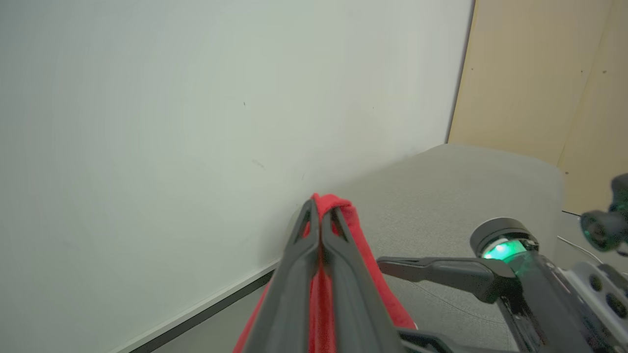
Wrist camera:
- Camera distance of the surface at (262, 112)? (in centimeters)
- 66.1 cm
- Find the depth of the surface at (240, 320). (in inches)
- 28.5 in
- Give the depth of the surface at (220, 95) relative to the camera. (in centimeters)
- 57.2 cm
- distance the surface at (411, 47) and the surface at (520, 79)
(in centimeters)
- 64.4 cm
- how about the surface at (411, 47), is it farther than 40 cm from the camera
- yes
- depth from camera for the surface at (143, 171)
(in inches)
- 20.0 in
